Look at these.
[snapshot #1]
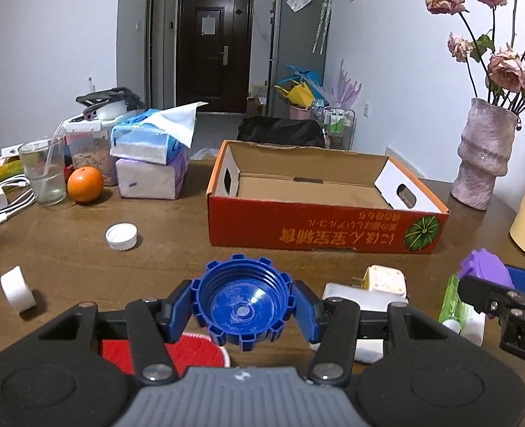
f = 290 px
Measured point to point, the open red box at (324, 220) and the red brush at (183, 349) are 0.215m apart.
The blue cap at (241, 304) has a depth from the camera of 0.147m.
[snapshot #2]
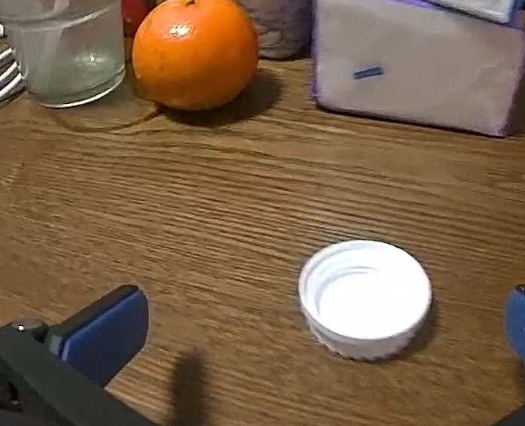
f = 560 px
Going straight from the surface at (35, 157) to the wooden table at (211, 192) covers 0.096m.
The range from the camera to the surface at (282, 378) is 0.170m.
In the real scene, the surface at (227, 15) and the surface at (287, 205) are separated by 0.100m, point to point.
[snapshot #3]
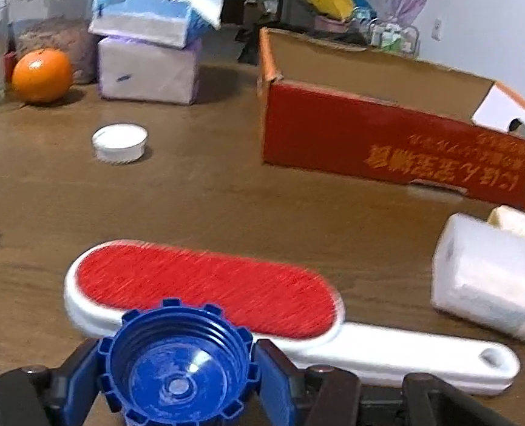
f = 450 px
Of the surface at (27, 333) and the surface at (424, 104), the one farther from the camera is the surface at (424, 104).
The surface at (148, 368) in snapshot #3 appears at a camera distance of 0.143m.
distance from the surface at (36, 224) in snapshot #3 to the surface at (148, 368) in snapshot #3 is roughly 0.164m
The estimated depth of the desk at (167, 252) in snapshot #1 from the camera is 0.339m.
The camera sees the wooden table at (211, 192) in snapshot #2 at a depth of 0.236m.
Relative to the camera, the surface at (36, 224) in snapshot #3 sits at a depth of 0.261m.
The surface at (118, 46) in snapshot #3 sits 0.412m from the camera.
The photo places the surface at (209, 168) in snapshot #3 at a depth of 0.350m.
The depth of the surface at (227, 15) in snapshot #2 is 0.259m.
